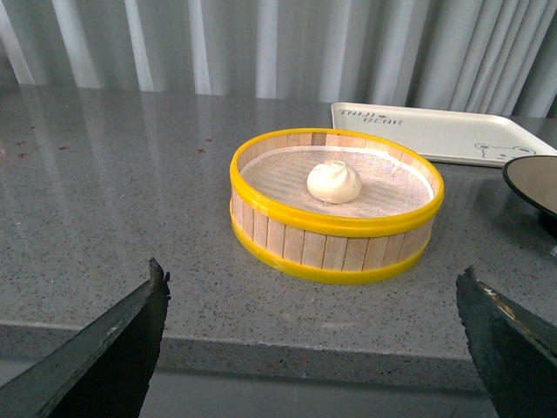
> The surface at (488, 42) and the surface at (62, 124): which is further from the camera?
surface at (488, 42)
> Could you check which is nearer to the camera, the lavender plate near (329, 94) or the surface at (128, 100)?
lavender plate not visible
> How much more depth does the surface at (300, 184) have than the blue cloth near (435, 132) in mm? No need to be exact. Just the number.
no blue cloth in this image
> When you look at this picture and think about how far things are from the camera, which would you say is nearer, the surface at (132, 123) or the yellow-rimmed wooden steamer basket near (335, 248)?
yellow-rimmed wooden steamer basket near (335, 248)
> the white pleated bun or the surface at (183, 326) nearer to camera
surface at (183, 326)
